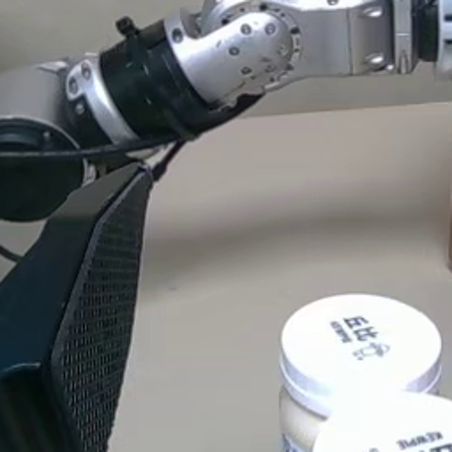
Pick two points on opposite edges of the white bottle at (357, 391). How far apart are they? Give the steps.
Physical span ≈ 4.9 cm
Edges: (281, 391), (433, 391)
Span in the image = 433 - 281 = 152 px
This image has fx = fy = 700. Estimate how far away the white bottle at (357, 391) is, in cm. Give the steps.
Distance from the camera = focal length × physical span / span in the image = 700 × 4.9 / 152 = 22.6 cm
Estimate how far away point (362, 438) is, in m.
0.190
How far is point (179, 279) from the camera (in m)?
0.438
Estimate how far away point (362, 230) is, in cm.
48.9
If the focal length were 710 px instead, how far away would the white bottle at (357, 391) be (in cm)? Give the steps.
Distance from the camera = focal length × physical span / span in the image = 710 × 4.9 / 152 = 22.9 cm
